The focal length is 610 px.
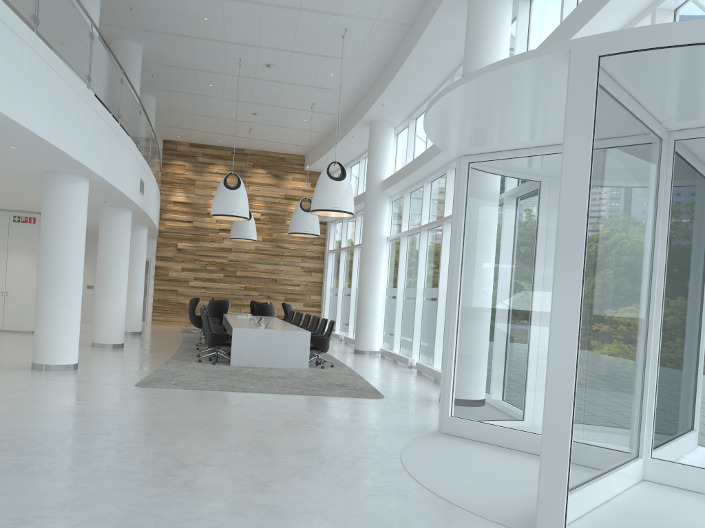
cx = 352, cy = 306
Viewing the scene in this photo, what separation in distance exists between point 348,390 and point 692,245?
6580 mm

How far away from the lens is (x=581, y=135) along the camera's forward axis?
3.81 metres

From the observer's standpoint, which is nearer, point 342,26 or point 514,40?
point 514,40

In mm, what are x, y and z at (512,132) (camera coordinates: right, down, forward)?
(1516, -1650, 5784)

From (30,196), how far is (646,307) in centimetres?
1258

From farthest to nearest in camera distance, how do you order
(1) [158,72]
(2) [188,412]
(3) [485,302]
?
(1) [158,72] > (2) [188,412] > (3) [485,302]

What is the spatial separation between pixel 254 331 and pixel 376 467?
6.75m

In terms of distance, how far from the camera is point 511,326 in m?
6.39

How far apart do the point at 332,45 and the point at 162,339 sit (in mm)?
8741

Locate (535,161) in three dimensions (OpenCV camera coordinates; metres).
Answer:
(1.88, -1.49, 6.29)

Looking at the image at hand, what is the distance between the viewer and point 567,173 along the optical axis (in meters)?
3.86

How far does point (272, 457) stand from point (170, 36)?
35.2 feet

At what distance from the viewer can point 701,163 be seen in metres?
3.51

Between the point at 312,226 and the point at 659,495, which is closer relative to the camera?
the point at 659,495

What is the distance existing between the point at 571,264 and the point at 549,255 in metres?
2.42

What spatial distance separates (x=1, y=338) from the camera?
45.4 ft

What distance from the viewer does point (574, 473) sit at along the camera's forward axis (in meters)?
3.80

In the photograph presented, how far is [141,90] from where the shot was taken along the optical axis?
16.6m

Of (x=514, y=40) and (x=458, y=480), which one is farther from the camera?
(x=514, y=40)

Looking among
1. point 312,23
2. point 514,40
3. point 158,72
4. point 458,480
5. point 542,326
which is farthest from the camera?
point 158,72

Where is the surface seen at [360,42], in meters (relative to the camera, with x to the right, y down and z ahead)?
(0.16, -5.41, 12.50)

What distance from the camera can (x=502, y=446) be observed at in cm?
637

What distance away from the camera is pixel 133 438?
5726 mm
